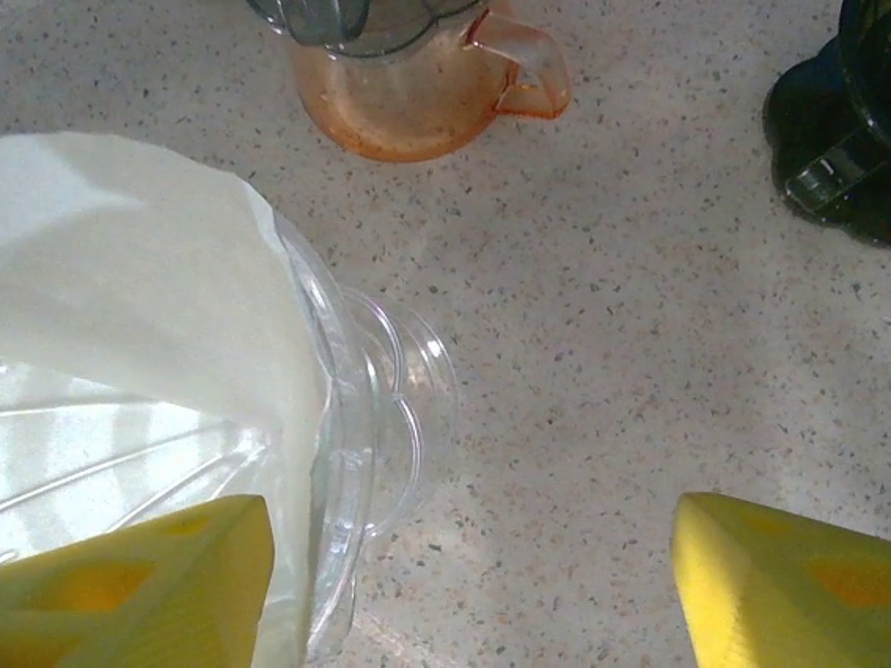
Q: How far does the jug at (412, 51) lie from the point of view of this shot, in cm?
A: 19.9
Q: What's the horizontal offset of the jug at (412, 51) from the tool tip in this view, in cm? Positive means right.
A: -1.8
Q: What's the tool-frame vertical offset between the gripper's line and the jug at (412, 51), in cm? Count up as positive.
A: 5.6
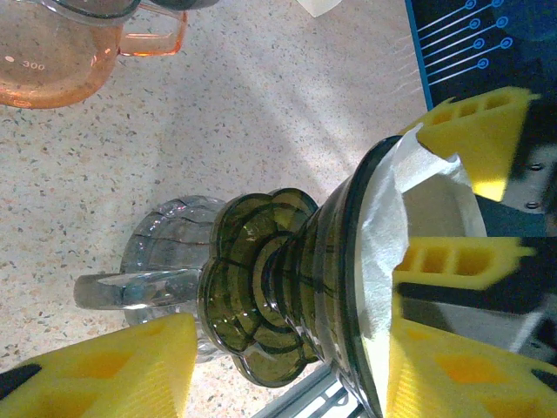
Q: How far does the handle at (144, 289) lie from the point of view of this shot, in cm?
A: 15.0
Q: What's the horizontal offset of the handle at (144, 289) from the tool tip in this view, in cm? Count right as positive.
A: -6.2
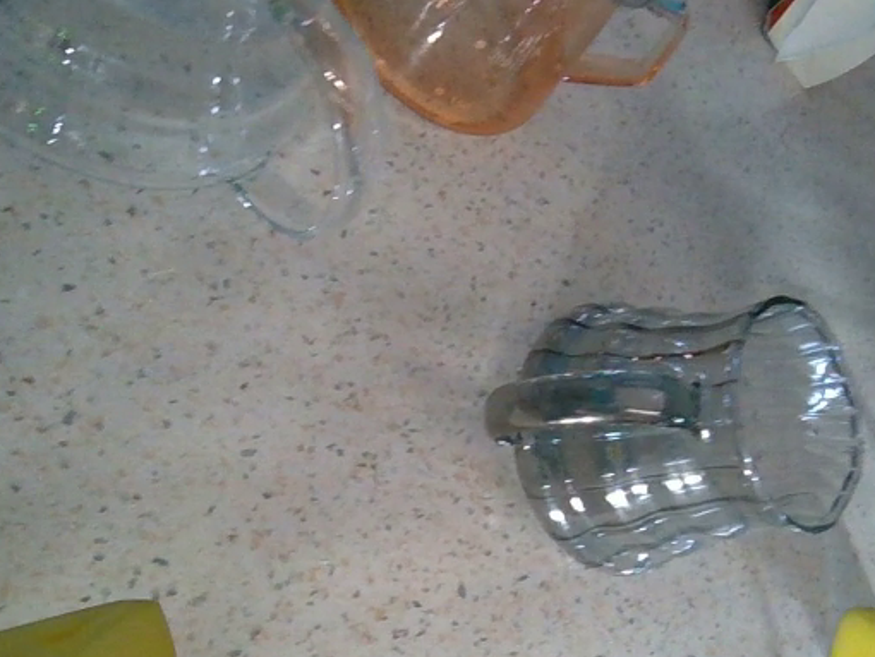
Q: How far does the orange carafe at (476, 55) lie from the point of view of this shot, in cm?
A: 22.8
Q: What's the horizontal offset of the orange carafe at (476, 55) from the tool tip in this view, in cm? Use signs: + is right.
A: -0.9
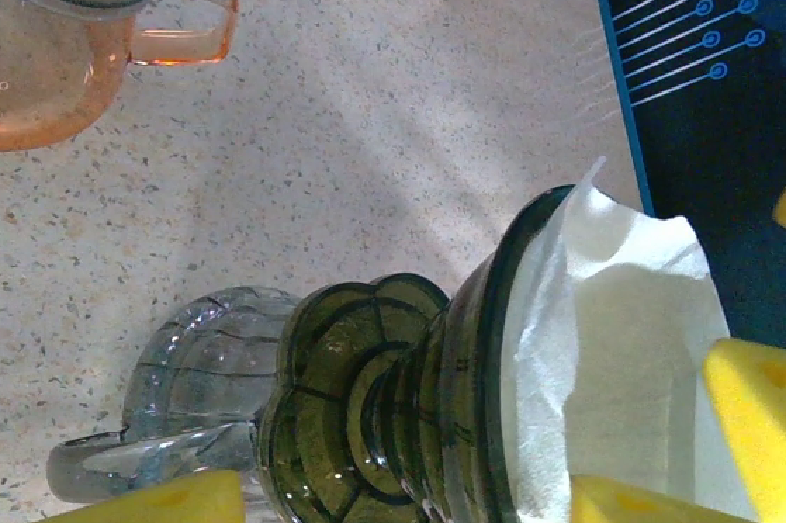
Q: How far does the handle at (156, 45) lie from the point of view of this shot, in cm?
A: 21.0
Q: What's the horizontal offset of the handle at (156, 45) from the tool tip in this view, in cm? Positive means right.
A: -9.6
